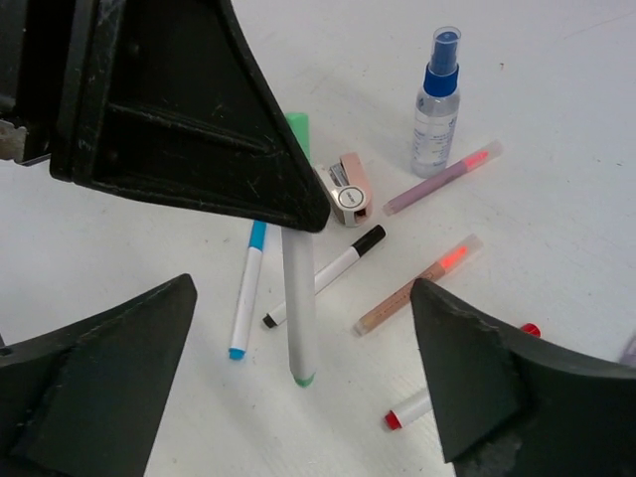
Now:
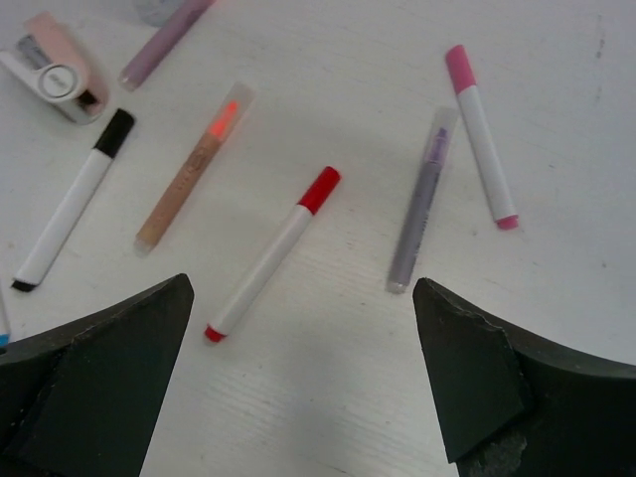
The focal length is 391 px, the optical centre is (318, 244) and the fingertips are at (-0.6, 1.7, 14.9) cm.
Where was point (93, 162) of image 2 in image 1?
[349, 255]
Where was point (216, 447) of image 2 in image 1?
out of view
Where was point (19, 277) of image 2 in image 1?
[270, 314]
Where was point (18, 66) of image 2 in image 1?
[329, 181]
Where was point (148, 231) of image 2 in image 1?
[370, 319]
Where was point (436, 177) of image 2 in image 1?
out of view
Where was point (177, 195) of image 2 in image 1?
[400, 300]
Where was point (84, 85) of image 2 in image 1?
[365, 205]
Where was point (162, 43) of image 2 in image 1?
[422, 190]
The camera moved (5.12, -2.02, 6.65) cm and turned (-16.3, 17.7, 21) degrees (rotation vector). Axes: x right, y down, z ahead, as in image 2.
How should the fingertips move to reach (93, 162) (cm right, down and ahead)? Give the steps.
Match in image 1: (349, 255)
Lens distortion: small
Corrected for the turn = (349, 255) rotated by (16.3, -17.7, -21) degrees = (208, 152)
Parallax in x = 208 - 93 = 115 px
Pixels from centre = 208 - 318 = -110 px
Depth = (focal length * move right - pixels from centre * move ahead) / parallax = (391 * 5.12 - (-110) * 6.65) / 115 = (2001.92 - (-731.5)) / 115 = 2733.42 / 115 = 23.8 cm
Right of the camera: about -13.9 cm
Down from the camera: about -5.0 cm
From the fingertips = (right, down, depth) - fingertips = (-13.9, -5.0, 23.8) - (-0.6, 1.7, 14.9) = (-13.3, -6.7, 8.9) cm
Between the fingers? no
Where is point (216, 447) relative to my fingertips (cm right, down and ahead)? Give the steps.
Match in image 1: out of view, so can't triangulate
Depth by eye: about 21.6 cm
Right of the camera: about -5.7 cm
Down from the camera: about 11.4 cm
From the fingertips = (right, down, depth) - fingertips = (-5.7, 11.4, 21.6) - (-0.6, 1.7, 14.9) = (-5.1, 9.7, 6.7) cm
Between the fingers? no
